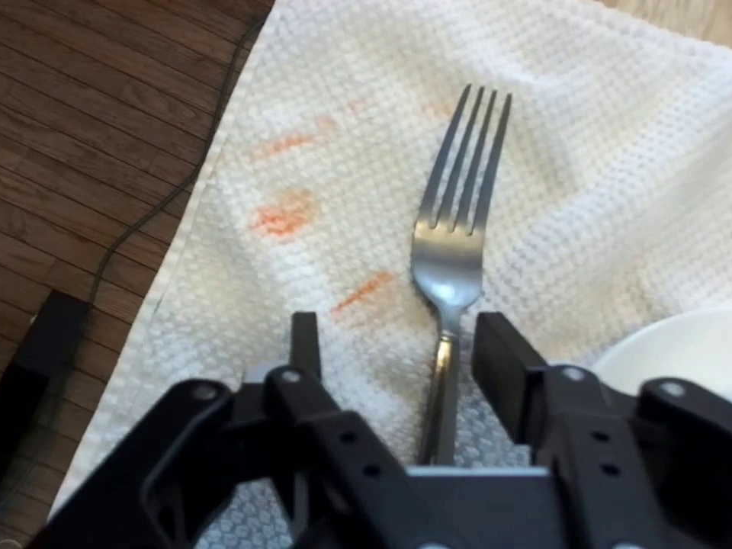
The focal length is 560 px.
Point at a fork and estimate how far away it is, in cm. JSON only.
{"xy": [448, 235], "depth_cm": 20.1}
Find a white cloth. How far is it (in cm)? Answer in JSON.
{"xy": [634, 223], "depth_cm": 20.9}
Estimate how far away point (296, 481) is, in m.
0.11
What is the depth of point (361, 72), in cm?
21.0
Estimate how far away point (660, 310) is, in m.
0.21
